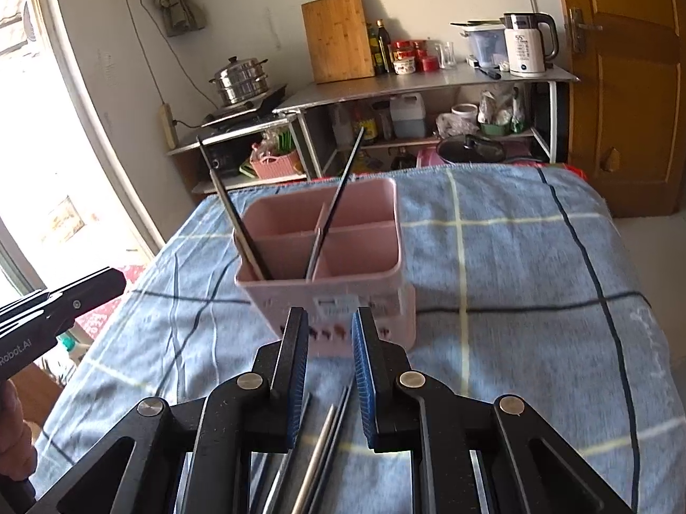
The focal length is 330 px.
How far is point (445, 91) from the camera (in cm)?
142.3
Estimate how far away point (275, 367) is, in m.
0.086
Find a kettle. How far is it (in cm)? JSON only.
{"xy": [525, 44], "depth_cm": 82.8}
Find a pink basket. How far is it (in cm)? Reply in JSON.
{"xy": [360, 261], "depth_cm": 29.2}
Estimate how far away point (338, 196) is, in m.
0.267
